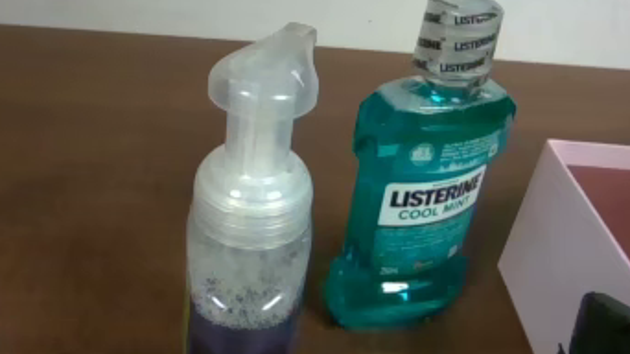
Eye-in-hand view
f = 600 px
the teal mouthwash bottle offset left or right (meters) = right: 0.061
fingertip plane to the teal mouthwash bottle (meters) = 0.151
